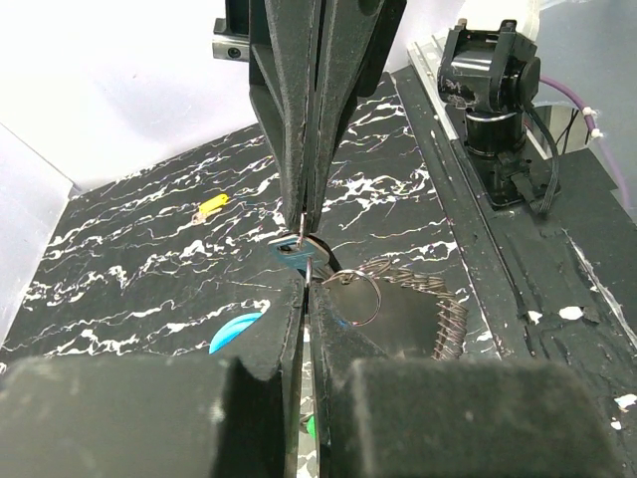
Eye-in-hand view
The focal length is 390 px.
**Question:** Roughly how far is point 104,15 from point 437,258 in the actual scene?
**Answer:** ~23.7 in

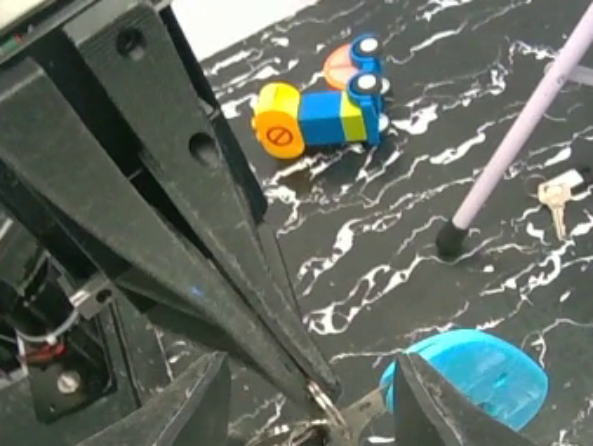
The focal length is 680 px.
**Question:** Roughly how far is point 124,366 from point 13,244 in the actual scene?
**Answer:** ~5.3 in

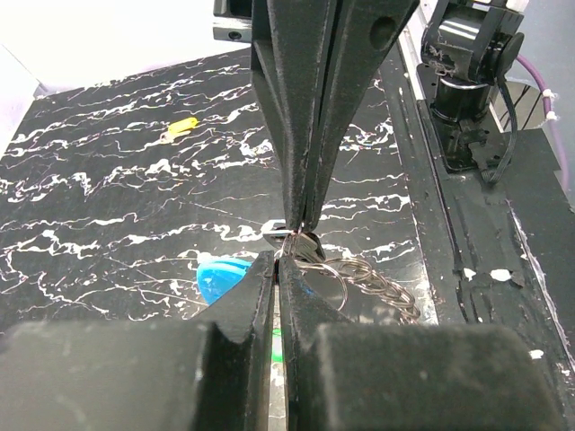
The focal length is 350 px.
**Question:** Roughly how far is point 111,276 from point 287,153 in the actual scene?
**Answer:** ~15.7 in

